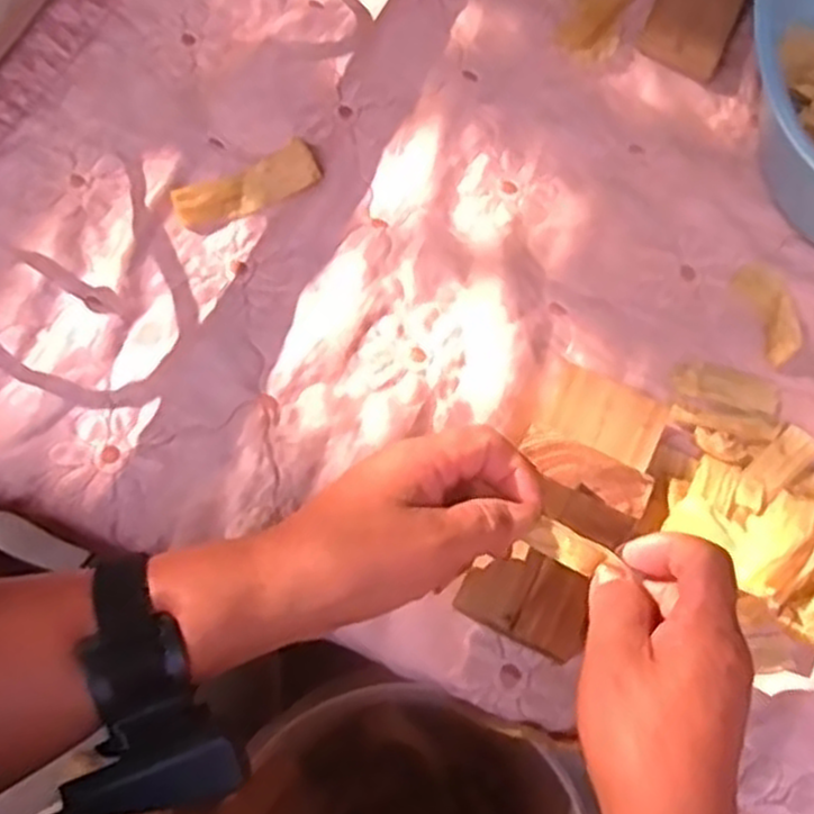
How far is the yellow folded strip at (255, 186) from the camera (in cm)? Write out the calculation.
Endpoints: (177, 217), (317, 158)
Real size ≈ 10.5 cm
Apparent size = √((317 - 177)² + (217 - 158)²) = 152 px
Focal length ≈ 860 px
Distance from the camera = focal length · real size / apparent size = 860 · 10.5 / 152 = 59.4 cm
